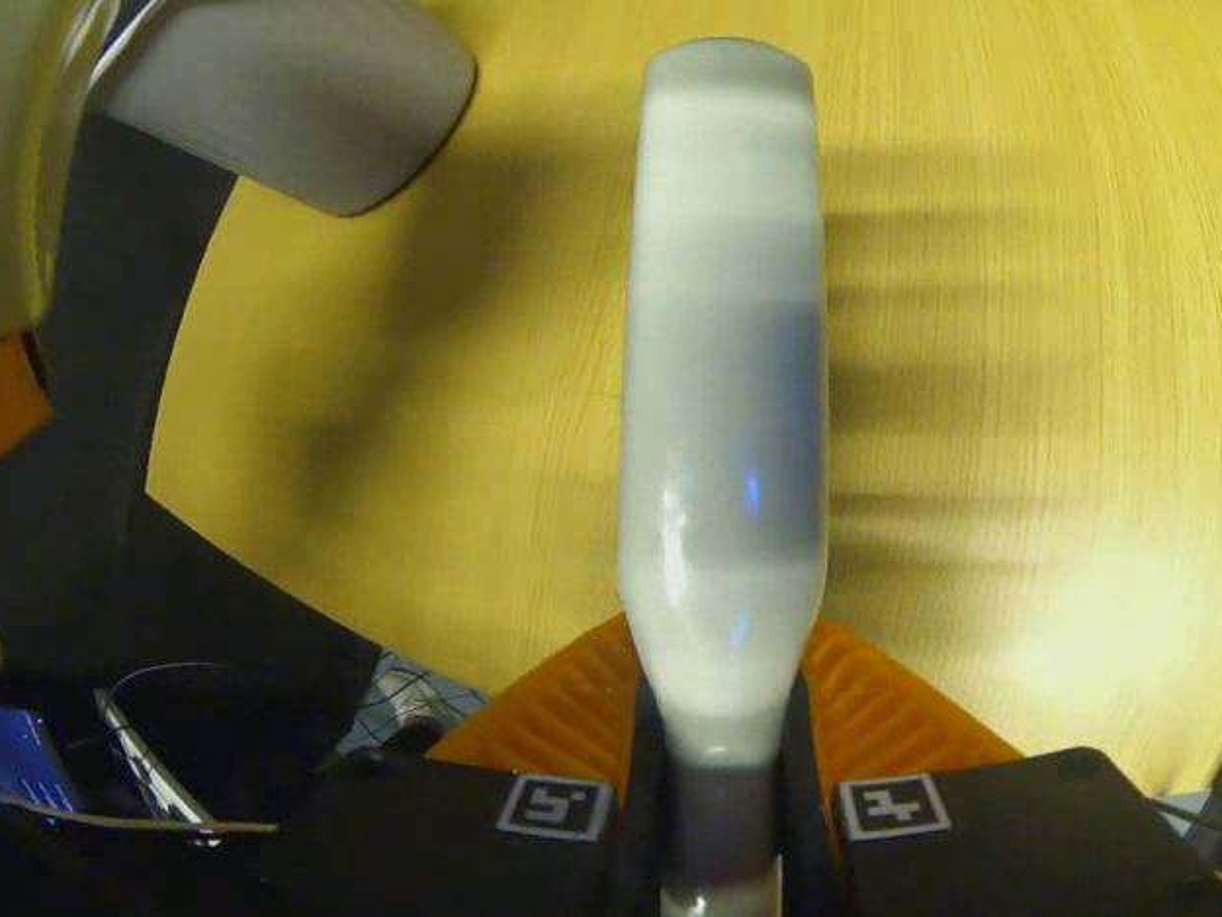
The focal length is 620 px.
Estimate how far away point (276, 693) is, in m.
1.014
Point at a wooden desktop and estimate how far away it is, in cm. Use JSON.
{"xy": [1109, 243], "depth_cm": 20.7}
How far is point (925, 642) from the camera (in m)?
0.198
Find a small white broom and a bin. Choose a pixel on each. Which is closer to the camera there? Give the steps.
Small white broom: at (722, 360), depth ≈ 9.8 cm
Bin: at (300, 77), depth ≈ 25.9 cm
Depths: 9.8 < 25.9
Closer: small white broom
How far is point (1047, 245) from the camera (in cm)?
21.6
